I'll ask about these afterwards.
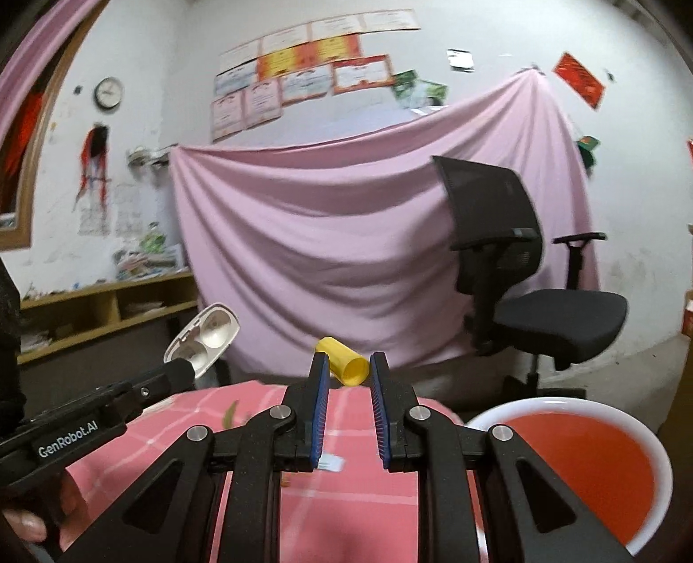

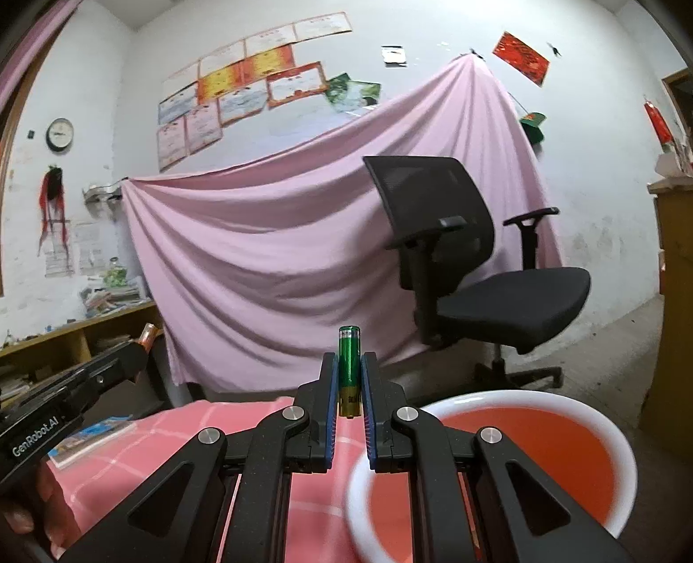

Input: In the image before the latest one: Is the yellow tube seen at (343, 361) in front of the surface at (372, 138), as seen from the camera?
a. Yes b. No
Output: a. Yes
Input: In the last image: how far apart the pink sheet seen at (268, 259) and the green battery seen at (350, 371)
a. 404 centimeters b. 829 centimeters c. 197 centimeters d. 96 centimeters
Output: d. 96 centimeters
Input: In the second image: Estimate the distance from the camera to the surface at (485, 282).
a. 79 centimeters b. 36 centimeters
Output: a. 79 centimeters
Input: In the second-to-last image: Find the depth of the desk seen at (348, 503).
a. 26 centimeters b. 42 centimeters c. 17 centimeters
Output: c. 17 centimeters
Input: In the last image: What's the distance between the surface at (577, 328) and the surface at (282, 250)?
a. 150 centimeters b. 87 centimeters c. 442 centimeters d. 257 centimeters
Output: a. 150 centimeters
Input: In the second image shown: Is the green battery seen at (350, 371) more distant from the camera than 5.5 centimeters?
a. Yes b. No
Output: a. Yes
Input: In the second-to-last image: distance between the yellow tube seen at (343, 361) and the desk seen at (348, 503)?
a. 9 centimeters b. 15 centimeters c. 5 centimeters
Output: b. 15 centimeters
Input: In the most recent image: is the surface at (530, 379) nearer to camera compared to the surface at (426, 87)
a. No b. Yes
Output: b. Yes
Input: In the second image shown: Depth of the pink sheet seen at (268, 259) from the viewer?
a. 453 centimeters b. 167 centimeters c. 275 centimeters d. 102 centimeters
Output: d. 102 centimeters
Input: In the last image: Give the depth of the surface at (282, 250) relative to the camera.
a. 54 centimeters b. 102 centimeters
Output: b. 102 centimeters
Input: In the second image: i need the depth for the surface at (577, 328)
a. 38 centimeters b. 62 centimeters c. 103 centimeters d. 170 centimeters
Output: c. 103 centimeters
